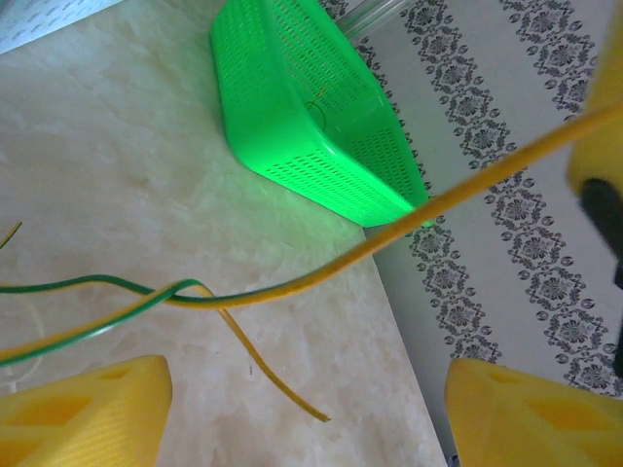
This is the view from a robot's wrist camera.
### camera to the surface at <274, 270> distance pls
13.8 inches

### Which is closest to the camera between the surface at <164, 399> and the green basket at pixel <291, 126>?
the surface at <164, 399>

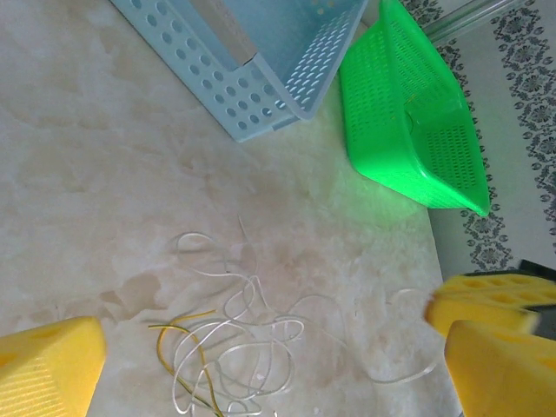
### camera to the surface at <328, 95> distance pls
18.5 inches

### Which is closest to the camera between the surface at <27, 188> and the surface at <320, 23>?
the surface at <27, 188>

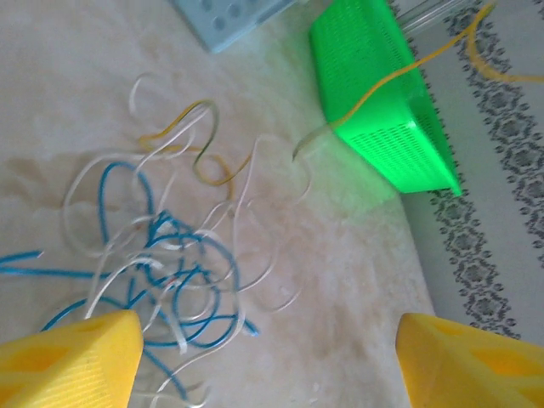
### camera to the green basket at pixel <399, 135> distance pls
15.9 inches

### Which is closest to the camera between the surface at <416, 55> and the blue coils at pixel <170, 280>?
the blue coils at pixel <170, 280>

